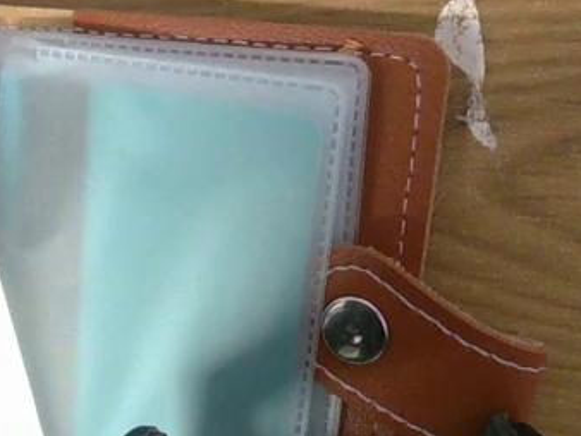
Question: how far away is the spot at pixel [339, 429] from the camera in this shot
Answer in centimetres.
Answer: roughly 9.7 cm

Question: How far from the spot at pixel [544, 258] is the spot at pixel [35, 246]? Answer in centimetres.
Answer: roughly 7.7 cm

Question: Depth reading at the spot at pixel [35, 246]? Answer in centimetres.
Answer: roughly 10.8 cm

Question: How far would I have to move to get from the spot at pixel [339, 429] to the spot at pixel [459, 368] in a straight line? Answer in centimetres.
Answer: roughly 2.1 cm

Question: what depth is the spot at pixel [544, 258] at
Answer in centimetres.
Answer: roughly 9.3 cm

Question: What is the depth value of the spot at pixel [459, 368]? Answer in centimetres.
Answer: roughly 8.9 cm

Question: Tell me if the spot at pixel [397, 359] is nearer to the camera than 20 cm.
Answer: yes

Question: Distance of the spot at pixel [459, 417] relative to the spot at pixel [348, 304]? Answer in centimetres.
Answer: roughly 2.2 cm

